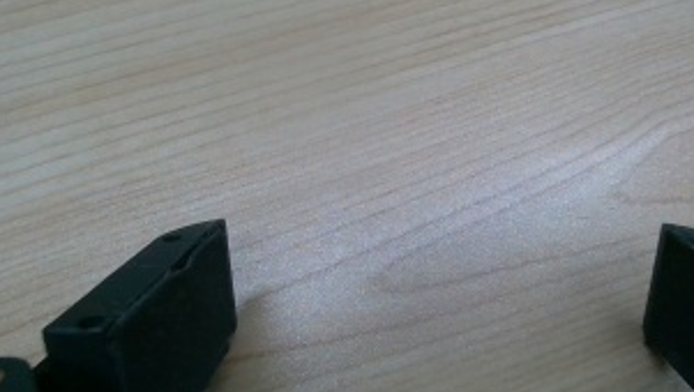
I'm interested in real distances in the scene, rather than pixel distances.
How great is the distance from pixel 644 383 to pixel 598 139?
58 millimetres

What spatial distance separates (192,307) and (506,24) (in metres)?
0.114

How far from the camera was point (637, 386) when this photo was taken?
3.54 inches

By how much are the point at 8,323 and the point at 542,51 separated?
0.465 feet

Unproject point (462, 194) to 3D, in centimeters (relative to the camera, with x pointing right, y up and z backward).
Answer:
(2.7, 0.0, -11.4)

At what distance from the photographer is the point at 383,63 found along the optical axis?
0.446 ft

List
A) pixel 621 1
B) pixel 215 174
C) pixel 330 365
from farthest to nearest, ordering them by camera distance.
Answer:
pixel 621 1 > pixel 215 174 > pixel 330 365

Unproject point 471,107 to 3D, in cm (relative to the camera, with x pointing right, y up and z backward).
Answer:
(3.2, 2.3, -12.6)

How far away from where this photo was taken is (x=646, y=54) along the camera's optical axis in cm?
13.1

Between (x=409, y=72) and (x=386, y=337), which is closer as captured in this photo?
(x=386, y=337)

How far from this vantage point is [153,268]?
2.89 inches

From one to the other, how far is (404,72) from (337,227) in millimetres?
48

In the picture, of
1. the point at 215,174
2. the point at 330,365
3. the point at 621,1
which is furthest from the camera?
the point at 621,1

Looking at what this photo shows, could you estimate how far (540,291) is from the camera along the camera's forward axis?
0.101 meters

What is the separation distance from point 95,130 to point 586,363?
12.5 cm

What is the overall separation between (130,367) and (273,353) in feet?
0.130

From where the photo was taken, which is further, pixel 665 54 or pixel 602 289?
pixel 665 54

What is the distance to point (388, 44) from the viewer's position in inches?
5.48

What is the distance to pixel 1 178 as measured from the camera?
125 mm

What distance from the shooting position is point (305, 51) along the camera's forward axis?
0.140 m

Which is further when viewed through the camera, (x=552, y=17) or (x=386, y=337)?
(x=552, y=17)

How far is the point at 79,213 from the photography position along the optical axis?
11.9 centimetres

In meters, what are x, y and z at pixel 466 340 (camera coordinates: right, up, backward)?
(0.024, -0.029, -0.097)
